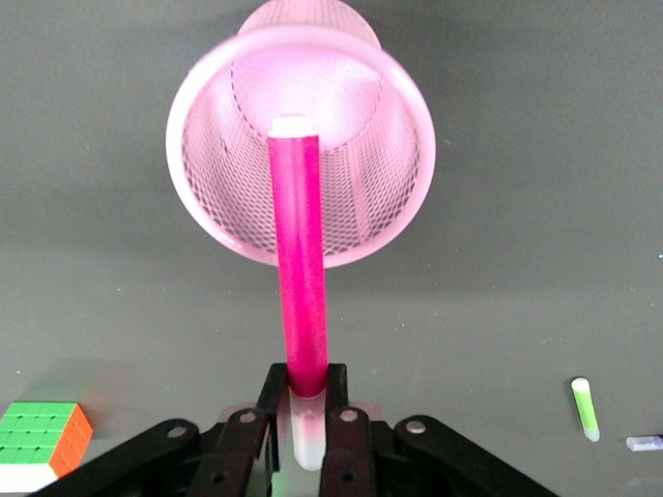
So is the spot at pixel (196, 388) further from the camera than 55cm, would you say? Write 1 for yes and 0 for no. 0
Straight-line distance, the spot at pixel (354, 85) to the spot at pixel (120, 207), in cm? It's about 16.7cm.
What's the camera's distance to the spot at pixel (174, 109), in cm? It's roughly 12.4cm from the lens.
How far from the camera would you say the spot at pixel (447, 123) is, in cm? 23.0cm from the camera.
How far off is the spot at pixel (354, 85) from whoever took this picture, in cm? Approximately 21.1cm.
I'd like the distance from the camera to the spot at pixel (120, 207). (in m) 0.258m from the camera.
